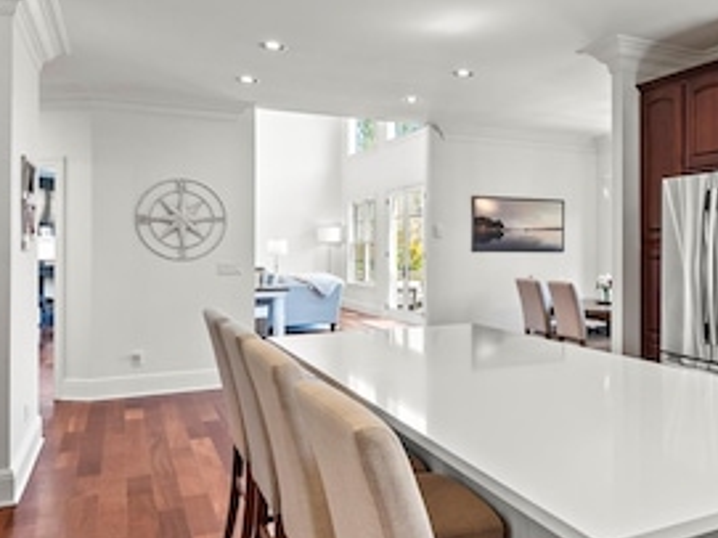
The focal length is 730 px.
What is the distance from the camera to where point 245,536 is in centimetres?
285

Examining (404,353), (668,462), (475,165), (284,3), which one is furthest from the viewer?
(475,165)

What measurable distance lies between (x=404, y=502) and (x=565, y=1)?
3.16 m

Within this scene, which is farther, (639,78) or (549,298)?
(549,298)

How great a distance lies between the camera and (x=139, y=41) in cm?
494

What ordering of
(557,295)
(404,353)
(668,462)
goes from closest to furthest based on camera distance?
(668,462) < (404,353) < (557,295)

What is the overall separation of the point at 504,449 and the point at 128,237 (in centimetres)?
566

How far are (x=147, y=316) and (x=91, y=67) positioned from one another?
6.68 ft

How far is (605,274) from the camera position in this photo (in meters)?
8.24

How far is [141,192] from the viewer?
21.8 feet

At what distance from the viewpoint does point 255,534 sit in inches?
107

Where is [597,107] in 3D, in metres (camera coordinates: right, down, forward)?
(2.18, -1.49, 6.30)

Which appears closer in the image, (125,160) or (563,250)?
(125,160)

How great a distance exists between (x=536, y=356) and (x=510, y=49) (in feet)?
8.93

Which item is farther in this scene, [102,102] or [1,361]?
[102,102]

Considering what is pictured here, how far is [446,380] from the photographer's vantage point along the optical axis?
2117 mm

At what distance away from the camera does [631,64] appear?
13.9 ft

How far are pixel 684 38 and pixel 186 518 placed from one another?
3.68 metres

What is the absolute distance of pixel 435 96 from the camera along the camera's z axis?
6236 millimetres

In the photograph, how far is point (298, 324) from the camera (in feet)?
34.1

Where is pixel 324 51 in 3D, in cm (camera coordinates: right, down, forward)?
(-18, -142, 492)

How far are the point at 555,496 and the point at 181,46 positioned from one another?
4.46 metres

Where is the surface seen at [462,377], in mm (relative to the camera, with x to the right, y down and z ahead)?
(316, 319, 2149)
